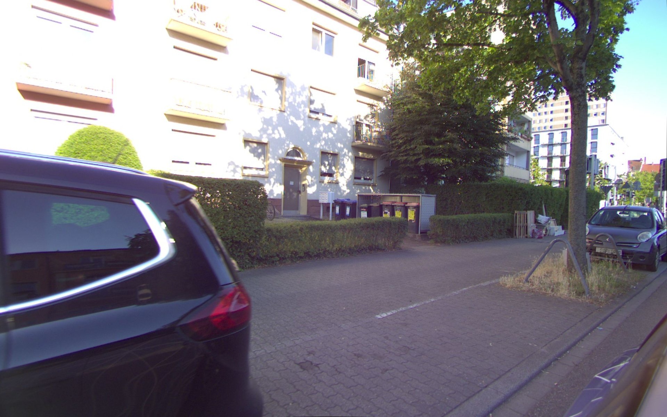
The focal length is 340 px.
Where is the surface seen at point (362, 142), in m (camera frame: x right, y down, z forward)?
(1.75, -3.11, 18.12)

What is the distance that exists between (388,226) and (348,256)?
1.93 metres

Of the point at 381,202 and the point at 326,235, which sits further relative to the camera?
the point at 381,202

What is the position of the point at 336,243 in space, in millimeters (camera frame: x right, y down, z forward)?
(196, 991, 9084)

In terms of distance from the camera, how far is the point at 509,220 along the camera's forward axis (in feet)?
46.5

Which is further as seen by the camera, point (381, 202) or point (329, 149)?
point (329, 149)

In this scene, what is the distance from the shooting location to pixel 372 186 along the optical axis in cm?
1964

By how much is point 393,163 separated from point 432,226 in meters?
9.64

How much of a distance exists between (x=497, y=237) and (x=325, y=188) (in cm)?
813

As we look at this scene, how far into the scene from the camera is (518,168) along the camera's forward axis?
1204 inches

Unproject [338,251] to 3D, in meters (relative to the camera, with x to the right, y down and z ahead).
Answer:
(0.23, 1.12, 8.59)

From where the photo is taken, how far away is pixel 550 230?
1630 centimetres

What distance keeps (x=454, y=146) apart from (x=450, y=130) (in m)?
2.36

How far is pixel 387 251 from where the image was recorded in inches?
368

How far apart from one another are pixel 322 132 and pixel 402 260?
34.5ft

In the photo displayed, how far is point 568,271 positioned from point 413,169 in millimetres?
13231

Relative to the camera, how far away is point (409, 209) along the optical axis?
1228cm

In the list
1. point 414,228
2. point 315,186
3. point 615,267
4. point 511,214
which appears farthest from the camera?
point 315,186

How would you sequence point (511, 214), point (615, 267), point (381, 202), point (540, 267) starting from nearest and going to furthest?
point (540, 267)
point (615, 267)
point (381, 202)
point (511, 214)

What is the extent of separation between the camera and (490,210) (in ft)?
52.3

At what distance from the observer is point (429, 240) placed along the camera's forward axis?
1153 cm

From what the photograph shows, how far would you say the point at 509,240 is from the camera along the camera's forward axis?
12990 mm

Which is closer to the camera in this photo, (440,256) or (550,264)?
(550,264)
